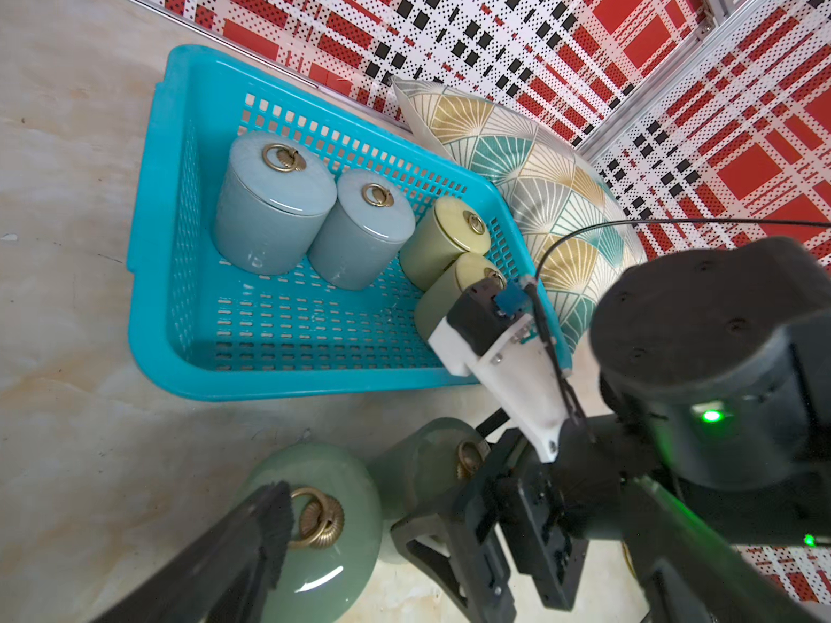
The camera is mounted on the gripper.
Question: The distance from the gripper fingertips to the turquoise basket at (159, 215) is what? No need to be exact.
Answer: 20 centimetres

